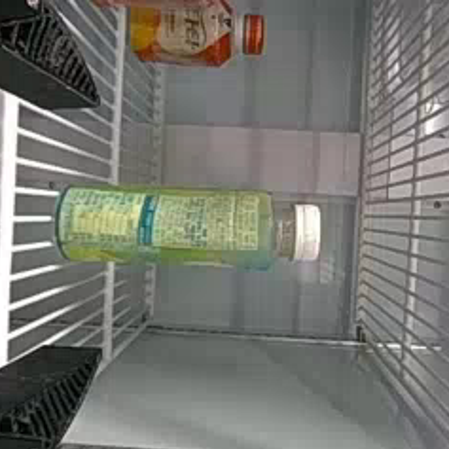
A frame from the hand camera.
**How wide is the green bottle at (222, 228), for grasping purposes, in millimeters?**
About 52 millimeters across.

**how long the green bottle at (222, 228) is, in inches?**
Looks like 6.9 inches.

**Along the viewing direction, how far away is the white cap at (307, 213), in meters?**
The white cap at (307, 213) sits about 0.284 meters away.

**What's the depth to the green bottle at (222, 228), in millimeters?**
Somewhere near 271 millimeters.

